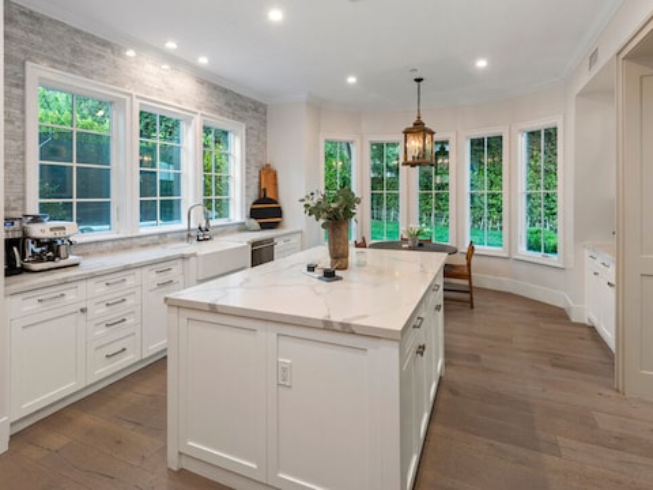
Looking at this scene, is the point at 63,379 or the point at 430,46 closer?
the point at 63,379

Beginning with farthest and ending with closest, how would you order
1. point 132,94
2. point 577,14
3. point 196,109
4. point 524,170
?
point 524,170
point 196,109
point 132,94
point 577,14

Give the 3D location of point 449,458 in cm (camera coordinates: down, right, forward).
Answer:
(116, 67, 212)

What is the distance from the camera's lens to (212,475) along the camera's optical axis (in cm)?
200

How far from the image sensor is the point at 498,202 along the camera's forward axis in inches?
232

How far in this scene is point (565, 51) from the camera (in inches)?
158

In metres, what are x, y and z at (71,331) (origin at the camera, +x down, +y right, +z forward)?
(0.58, -1.70, 2.74)

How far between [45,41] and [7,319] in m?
2.20

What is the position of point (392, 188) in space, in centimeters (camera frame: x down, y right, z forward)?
(-95, 113, 661)

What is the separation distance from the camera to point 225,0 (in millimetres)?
3115

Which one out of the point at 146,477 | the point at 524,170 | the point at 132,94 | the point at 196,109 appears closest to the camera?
the point at 146,477

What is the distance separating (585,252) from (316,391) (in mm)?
3931

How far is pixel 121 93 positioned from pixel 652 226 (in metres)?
4.54

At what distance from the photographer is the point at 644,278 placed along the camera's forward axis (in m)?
2.65

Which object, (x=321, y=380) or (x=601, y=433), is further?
(x=601, y=433)

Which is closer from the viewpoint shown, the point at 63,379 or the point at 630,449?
the point at 630,449

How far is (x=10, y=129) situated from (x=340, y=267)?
102 inches

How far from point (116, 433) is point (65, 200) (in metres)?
2.07

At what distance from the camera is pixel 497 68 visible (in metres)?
4.58

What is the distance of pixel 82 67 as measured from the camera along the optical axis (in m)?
3.47

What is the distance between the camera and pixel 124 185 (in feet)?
12.9

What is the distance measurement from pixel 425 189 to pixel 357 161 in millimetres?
1228

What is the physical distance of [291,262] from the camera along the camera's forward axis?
296 centimetres
